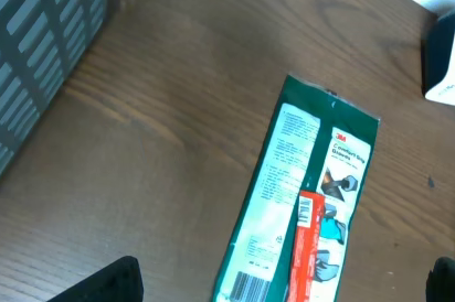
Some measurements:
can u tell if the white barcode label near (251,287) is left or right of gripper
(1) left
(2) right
(1) left
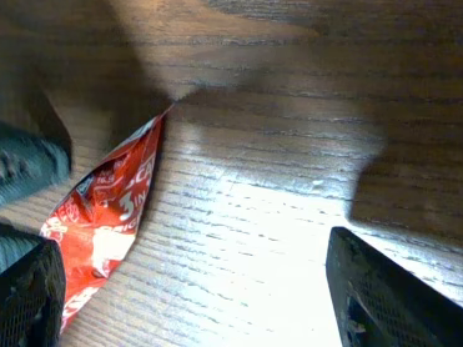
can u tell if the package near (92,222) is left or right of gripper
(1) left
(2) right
(1) left
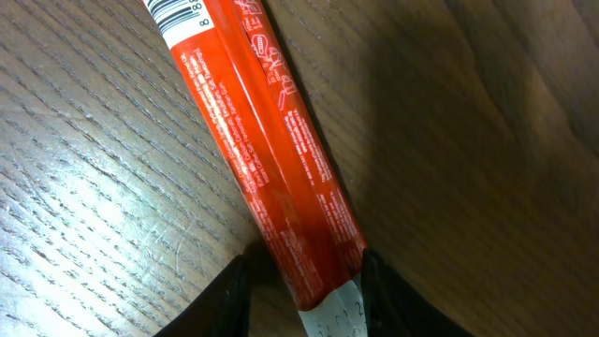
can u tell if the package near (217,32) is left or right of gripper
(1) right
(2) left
(2) left
